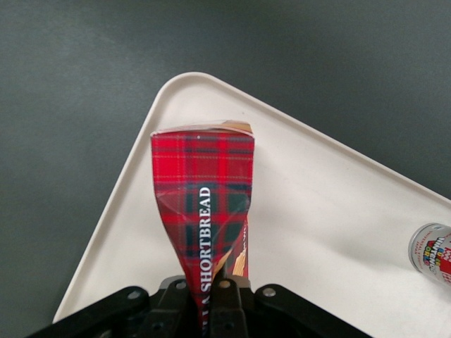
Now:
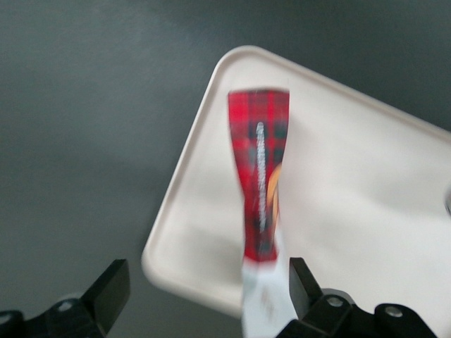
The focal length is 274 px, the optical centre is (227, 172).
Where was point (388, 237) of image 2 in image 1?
[354, 294]
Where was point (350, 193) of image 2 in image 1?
[312, 243]
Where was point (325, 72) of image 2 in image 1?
[284, 107]
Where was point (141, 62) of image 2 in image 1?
[68, 80]
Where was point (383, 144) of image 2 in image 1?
[346, 188]
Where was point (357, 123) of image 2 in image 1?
[318, 164]
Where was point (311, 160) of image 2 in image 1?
[268, 205]
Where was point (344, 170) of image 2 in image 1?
[305, 216]
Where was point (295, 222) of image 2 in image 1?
[250, 278]
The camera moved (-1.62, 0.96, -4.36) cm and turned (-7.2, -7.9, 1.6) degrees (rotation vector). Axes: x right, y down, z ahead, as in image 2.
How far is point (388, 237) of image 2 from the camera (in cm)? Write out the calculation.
In image 1: (354, 294)
Lens distortion: small
With the camera's turn undone = (354, 294) rotated by (7.2, 7.9, -1.6) degrees = (399, 258)
Shift in y = 258 − 237 = 21 px
Pixels from centre = 258 − 172 = 86 px
Depth = (focal length × move down − pixels from centre × move ahead) / shift = (274 × 0.96 − 86 × (-4.36)) / 21 = (263.04 − (-374.96)) / 21 = 638 / 21 = 30.4 cm
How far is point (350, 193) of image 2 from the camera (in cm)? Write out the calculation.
In image 1: (312, 243)
Lens distortion: small
With the camera's turn undone = (312, 243) rotated by (7.2, 7.9, -1.6) degrees = (354, 207)
Shift in y = 207 − 193 = 14 px
Pixels from centre = 207 − 172 = 35 px
Depth = (focal length × move down − pixels from centre × move ahead) / shift = (274 × 0.96 − 35 × (-4.36)) / 14 = (263.04 − (-152.6)) / 14 = 415.64 / 14 = 29.7 cm
